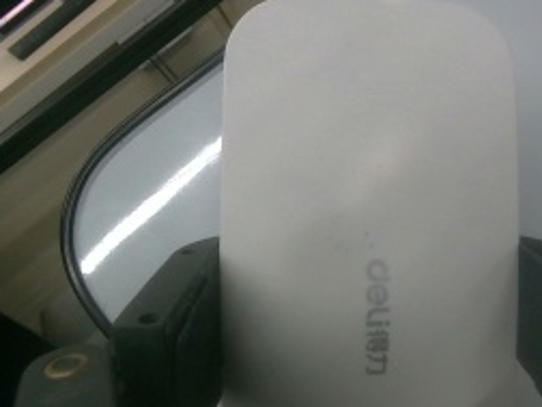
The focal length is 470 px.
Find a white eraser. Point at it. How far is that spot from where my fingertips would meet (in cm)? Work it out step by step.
Where the fingertips would meet: at (365, 265), depth ≈ 11.2 cm
White eraser: at (371, 207), depth ≈ 9.1 cm
Forward = object depth - fingertip depth = 9.1 - 11.2 = -2.1 cm
Right of the fingertips ≈ -0.1 cm
Down from the fingertips ≈ -1.3 cm
Distance = √(forward² + right² + down²) = √((-2.1)² + (-0.1)² + (-1.3)²) = 2.5 cm
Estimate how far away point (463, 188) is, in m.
0.092
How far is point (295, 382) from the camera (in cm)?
8.9
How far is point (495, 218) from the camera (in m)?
0.092
